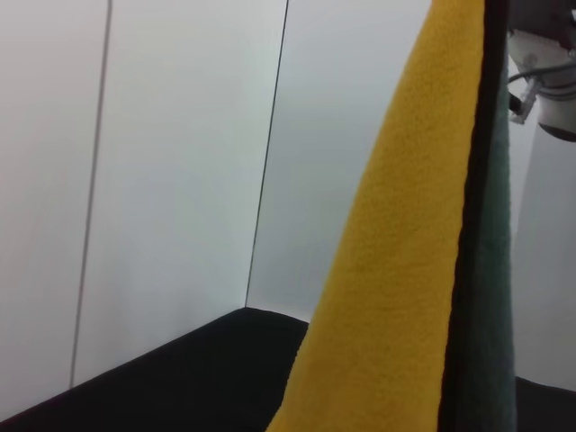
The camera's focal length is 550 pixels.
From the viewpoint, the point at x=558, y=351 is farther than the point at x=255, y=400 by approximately 19 cm.
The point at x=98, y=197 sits 53 cm from the camera.
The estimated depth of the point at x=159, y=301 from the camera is 67 cm.
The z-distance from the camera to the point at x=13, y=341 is 47 cm.
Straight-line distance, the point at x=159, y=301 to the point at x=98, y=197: 18 cm.
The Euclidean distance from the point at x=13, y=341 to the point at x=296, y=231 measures 48 cm.
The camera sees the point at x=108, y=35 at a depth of 50 cm.
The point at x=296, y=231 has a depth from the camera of 87 cm.
